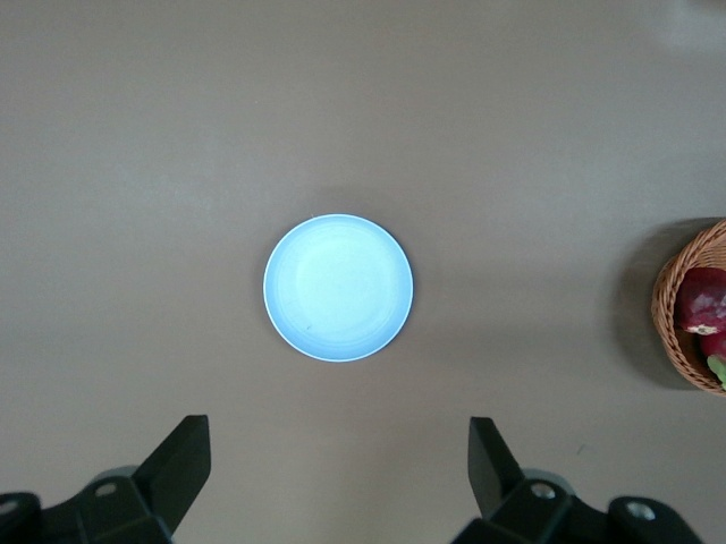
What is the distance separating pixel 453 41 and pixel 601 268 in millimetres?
375

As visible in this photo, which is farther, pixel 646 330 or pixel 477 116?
pixel 646 330

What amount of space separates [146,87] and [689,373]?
2.659 feet

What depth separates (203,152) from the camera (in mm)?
587

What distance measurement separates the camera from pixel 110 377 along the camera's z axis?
61.5 cm

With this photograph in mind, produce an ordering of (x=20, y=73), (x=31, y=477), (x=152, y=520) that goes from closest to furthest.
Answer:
(x=152, y=520) < (x=20, y=73) < (x=31, y=477)

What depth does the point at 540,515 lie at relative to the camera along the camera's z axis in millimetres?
96

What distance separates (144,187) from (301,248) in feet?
0.744

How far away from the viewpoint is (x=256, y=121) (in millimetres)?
585

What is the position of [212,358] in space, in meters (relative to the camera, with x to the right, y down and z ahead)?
(-0.216, 0.115, 0.617)

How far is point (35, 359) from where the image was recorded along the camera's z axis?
1.998 feet

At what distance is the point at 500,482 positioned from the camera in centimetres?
11.5

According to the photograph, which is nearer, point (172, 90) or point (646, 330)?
point (172, 90)

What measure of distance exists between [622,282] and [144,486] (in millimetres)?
665

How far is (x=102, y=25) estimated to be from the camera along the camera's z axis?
56.6cm

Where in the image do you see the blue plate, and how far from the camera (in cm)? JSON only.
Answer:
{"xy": [337, 289], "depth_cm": 60.5}

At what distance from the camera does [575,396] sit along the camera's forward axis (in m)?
0.640

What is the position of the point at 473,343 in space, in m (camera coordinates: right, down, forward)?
(0.152, 0.096, 0.626)
